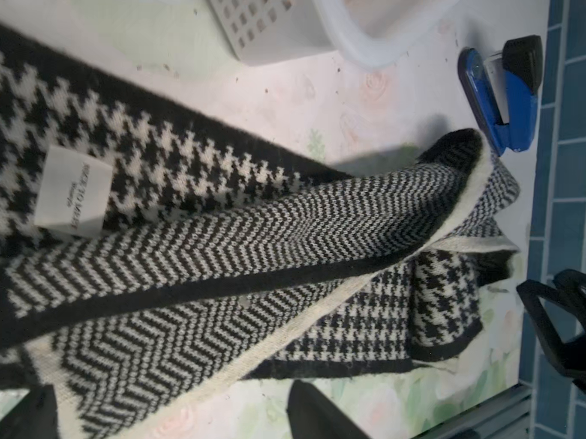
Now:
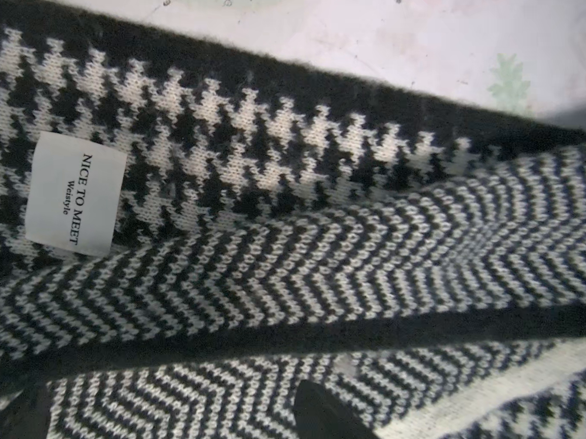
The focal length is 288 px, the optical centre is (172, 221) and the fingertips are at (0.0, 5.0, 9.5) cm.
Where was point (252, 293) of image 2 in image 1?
[195, 259]
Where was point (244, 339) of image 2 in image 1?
[190, 289]
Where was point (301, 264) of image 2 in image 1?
[222, 239]
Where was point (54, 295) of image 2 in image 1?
[72, 261]
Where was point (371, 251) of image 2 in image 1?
[256, 232]
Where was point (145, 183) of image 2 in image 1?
[125, 187]
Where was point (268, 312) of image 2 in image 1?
[203, 271]
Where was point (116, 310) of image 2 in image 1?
[113, 272]
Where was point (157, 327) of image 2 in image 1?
[139, 282]
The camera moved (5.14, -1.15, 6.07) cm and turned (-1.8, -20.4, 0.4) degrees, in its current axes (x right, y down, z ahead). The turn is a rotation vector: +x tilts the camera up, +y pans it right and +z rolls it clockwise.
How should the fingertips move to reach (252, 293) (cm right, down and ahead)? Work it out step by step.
In image 1: (195, 259)
Lens distortion: small
Without the rotation = (195, 259) rotated by (1.8, 20.4, -0.4) degrees = (306, 252)
Disparity in x = 306 - 252 = 54 px
Pixels from centre = 306 - 172 = 134 px
Depth = (focal length * move right - pixels from centre * move ahead) / disparity = (288 * 5.14 - 134 * 6.07) / 54 = (1480.32 - 813.38) / 54 = 666.94 / 54 = 12.4 cm
Right of the camera ~ 3.4 cm
Down from the camera ~ 2.9 cm
Offset = (right, down, depth) - fingertips = (3.4, 2.9, 12.4) - (0.0, 5.0, 9.5) = (3.4, -2.1, 2.9) cm
Between the fingers? no
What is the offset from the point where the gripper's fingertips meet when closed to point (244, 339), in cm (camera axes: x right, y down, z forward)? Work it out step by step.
In image 1: (190, 289)
Lens distortion: small
Without the rotation = (190, 289) rotated by (1.8, 20.4, -0.4) degrees = (300, 285)
Disparity in x = 300 - 244 = 56 px
Pixels from centre = 300 - 172 = 128 px
Depth = (focal length * move right - pixels from centre * move ahead) / disparity = (288 * 5.14 - 128 * 6.07) / 56 = (1480.32 - 776.96) / 56 = 703.36 / 56 = 12.6 cm
Right of the camera ~ 3.2 cm
Down from the camera ~ 4.8 cm
Offset = (right, down, depth) - fingertips = (3.2, 4.8, 12.6) - (0.0, 5.0, 9.5) = (3.2, -0.2, 3.1) cm
Between the fingers? no
